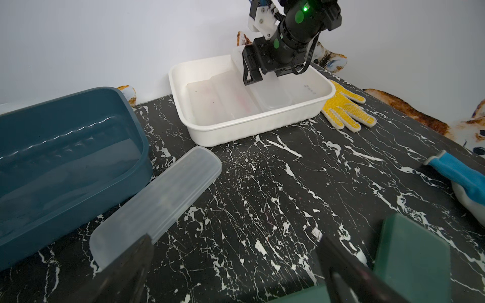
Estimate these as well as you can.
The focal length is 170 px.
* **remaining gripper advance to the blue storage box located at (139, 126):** 21.6 centimeters
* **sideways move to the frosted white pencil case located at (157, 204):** 12.8 centimeters to the left
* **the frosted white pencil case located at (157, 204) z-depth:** 27.0 centimeters
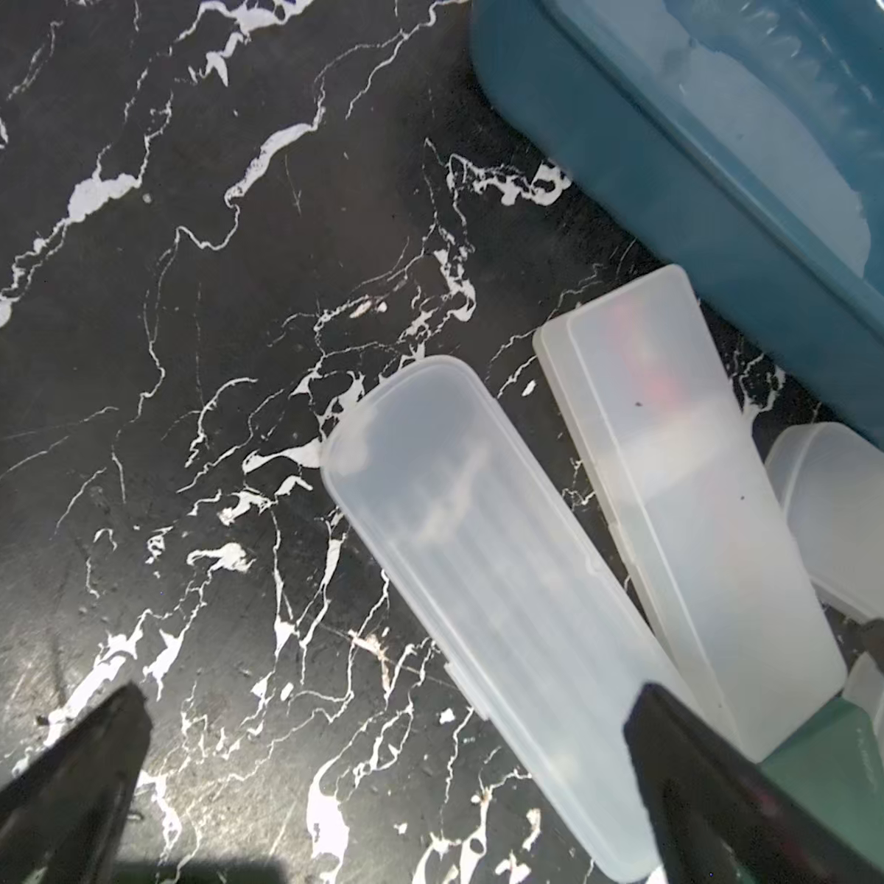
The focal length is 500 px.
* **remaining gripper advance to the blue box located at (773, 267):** 13.6 centimeters
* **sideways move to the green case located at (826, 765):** 19.4 centimeters to the right
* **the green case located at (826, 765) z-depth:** 22.0 centimeters
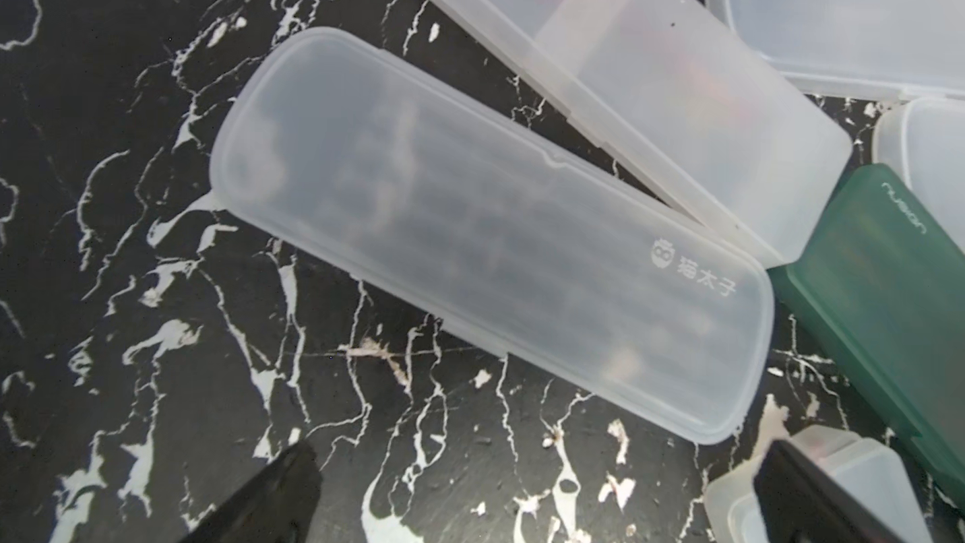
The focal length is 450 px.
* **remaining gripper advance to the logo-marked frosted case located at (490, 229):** 9.0 centimeters
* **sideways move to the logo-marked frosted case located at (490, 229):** 2.0 centimeters to the left
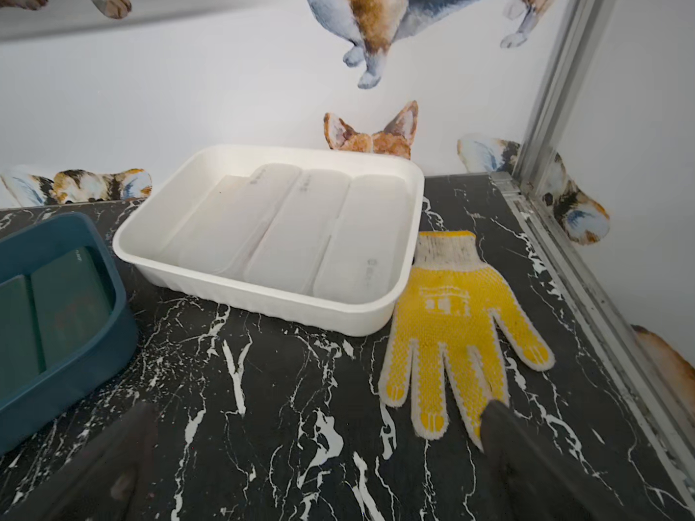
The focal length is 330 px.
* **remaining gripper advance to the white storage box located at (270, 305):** 20.7 centimeters
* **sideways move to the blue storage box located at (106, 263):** 23.8 centimeters to the left
